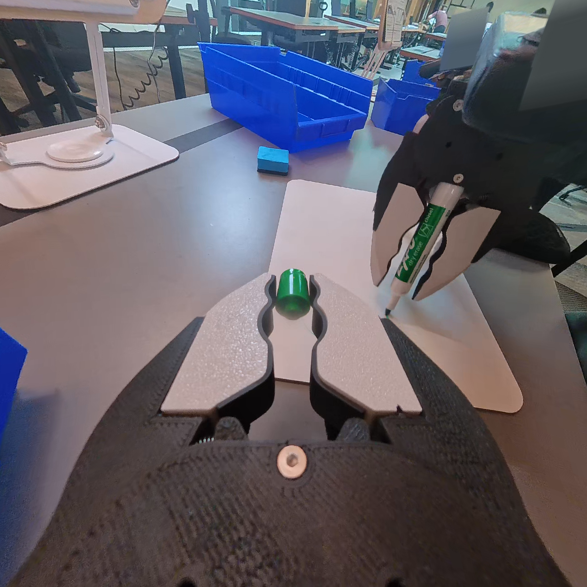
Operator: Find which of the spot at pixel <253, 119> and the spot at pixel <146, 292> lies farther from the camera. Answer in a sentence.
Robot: The more distant is the spot at pixel <253, 119>.
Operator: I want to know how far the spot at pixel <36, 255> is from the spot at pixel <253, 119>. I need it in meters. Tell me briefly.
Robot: Straight line: 0.42 meters.
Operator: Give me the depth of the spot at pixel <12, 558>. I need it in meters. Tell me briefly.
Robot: Depth: 0.12 meters.
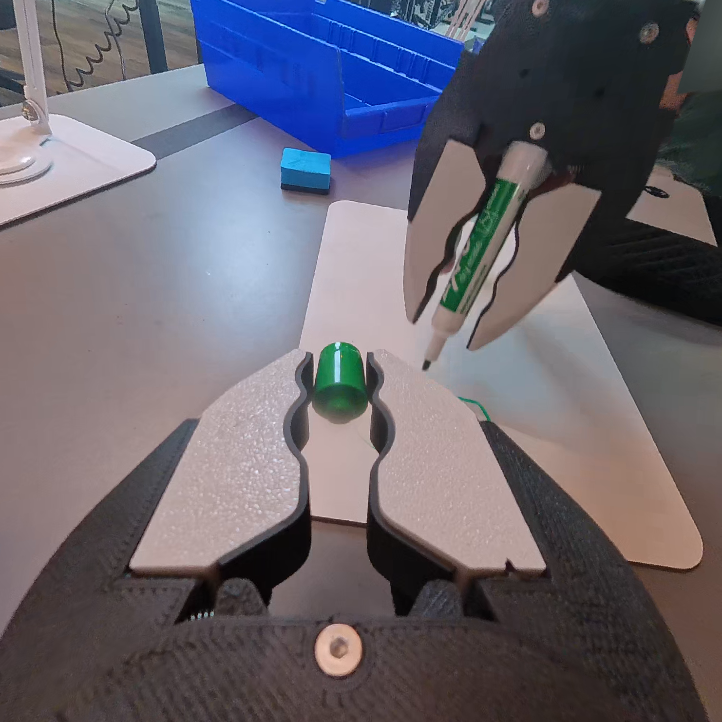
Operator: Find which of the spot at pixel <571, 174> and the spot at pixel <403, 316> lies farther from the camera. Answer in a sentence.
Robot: The more distant is the spot at pixel <403, 316>.
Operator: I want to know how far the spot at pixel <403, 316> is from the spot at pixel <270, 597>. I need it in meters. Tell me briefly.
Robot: Straight line: 0.20 meters.
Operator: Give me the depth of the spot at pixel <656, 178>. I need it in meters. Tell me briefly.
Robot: Depth: 0.61 meters.
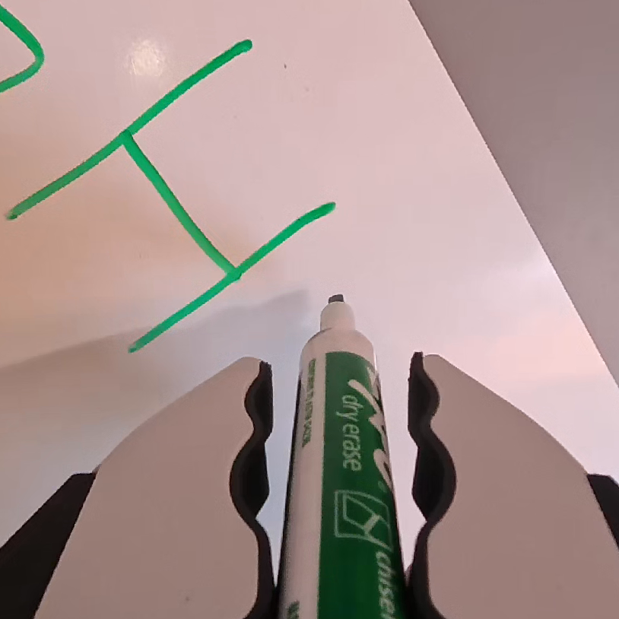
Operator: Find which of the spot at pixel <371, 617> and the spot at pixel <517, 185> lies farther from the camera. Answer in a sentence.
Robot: The more distant is the spot at pixel <517, 185>.
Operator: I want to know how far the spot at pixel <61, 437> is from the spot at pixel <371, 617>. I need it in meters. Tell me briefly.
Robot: Straight line: 0.13 meters.
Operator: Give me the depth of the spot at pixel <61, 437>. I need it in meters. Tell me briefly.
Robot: Depth: 0.18 meters.
